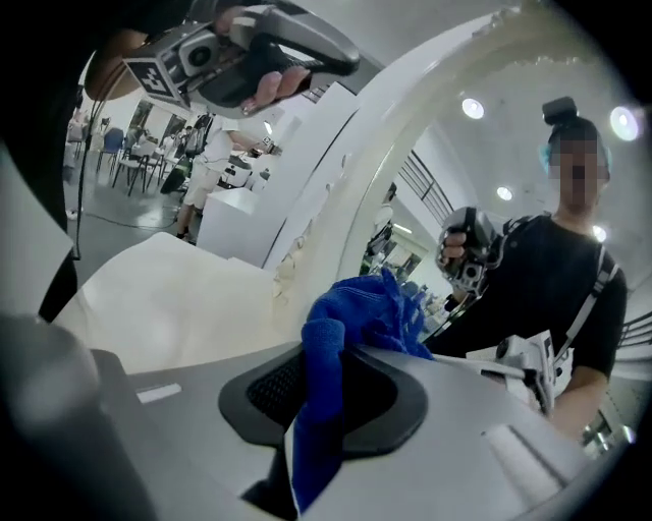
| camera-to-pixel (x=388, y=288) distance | 4.2 in |
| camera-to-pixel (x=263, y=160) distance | 91.8 in |
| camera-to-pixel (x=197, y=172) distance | 42.2 in |
